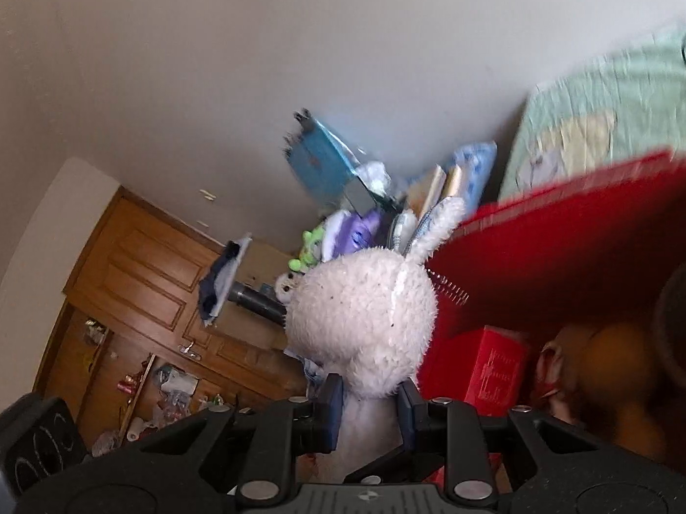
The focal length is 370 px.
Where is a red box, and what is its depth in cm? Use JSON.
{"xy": [478, 367], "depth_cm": 23.7}
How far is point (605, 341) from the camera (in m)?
0.17
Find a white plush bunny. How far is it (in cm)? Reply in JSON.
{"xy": [361, 314], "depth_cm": 14.2}
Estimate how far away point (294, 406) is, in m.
0.10
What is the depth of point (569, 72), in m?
0.42
